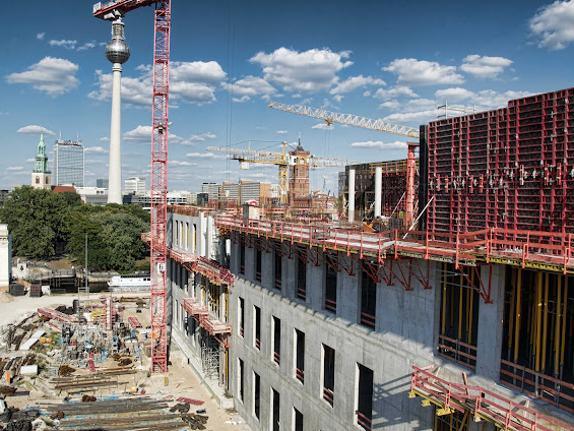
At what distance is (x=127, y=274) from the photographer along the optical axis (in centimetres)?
7448

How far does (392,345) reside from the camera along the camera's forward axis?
15.0 m

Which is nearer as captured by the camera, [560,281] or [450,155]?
[560,281]

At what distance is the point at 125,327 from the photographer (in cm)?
4798

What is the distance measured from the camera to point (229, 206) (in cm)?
3879

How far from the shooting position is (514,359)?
11486 millimetres

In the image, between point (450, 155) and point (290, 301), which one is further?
point (290, 301)

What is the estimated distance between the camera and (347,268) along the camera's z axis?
1732 centimetres

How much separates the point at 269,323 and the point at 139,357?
68.2 ft

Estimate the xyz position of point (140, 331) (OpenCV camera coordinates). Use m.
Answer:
(-15.30, 12.17, 46.02)

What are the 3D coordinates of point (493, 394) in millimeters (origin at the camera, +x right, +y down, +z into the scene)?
(4988, 4340, 10799)

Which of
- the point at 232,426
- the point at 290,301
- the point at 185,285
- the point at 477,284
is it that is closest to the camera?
the point at 477,284

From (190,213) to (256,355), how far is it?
1603cm

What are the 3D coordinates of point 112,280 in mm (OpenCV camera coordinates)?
(-27471, 10147, 69094)

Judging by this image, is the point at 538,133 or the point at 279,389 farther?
the point at 279,389

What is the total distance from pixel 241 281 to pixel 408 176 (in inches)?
455

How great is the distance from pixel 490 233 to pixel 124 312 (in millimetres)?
52223

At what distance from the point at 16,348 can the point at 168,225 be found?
17.5 metres

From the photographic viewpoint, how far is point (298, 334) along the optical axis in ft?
72.6

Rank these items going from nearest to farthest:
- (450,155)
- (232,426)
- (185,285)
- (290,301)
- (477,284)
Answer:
(477,284)
(450,155)
(290,301)
(232,426)
(185,285)

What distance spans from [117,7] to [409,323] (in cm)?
5618

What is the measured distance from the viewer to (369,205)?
1369 inches

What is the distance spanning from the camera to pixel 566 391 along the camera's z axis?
36.4ft
